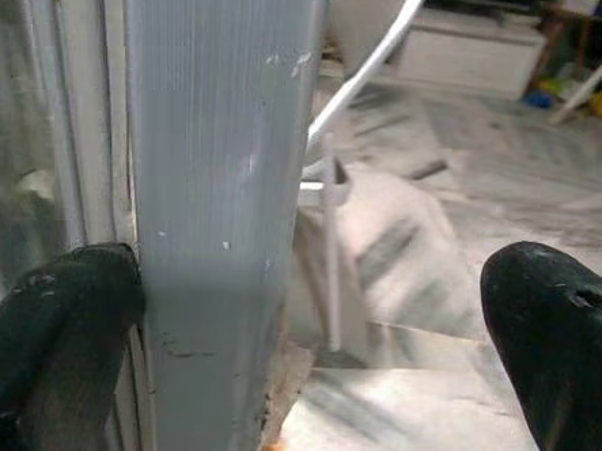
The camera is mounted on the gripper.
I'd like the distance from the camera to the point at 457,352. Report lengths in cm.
115.9 centimetres.
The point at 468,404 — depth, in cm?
105.7 centimetres.
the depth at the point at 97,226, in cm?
10.2 centimetres.
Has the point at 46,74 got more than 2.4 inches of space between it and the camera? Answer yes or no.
Yes.
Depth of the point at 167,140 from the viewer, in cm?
8.3 centimetres.
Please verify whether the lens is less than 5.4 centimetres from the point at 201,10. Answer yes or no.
No.
